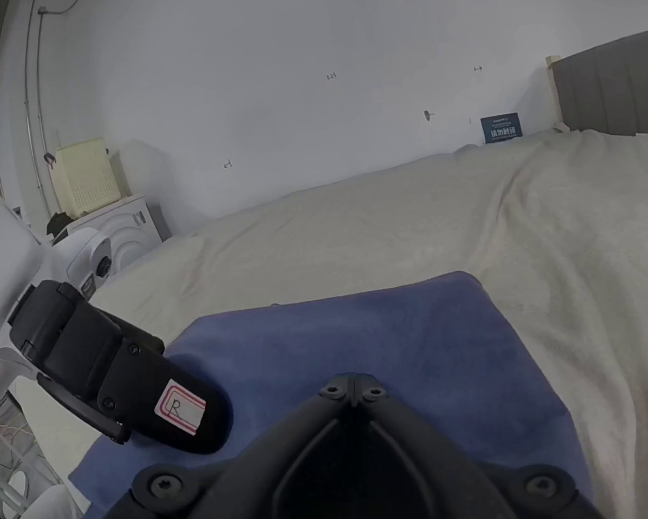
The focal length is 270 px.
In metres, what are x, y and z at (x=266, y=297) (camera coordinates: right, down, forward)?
(-0.064, 0.043, 0.298)

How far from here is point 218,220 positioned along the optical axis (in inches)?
46.61

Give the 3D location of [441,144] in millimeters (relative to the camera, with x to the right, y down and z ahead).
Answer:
(484, -485, 993)

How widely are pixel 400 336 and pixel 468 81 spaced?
46.76 inches

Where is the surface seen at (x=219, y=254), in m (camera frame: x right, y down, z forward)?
(-0.221, -0.009, 0.548)

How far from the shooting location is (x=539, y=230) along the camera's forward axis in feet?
0.674

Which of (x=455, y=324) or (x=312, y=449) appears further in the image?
(x=455, y=324)

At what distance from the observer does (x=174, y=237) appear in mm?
1282

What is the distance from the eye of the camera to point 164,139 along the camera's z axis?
4.421 ft

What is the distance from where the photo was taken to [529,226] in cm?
21.9

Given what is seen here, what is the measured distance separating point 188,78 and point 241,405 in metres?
1.632

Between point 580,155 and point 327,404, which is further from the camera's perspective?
point 580,155

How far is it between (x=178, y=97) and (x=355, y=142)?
104.3 cm

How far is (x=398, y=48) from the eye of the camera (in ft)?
2.855

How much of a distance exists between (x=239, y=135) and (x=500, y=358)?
1.395m

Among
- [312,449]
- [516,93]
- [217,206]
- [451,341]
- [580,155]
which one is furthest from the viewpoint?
[217,206]

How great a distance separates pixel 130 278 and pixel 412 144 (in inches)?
45.84

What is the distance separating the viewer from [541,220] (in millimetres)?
218

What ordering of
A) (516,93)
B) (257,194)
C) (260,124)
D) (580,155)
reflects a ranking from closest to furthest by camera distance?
(580,155) → (516,93) → (260,124) → (257,194)

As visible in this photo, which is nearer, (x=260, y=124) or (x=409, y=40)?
(x=409, y=40)

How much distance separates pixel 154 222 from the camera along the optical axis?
1609 mm

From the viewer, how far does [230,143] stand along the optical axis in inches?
49.36

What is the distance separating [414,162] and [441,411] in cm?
96.3
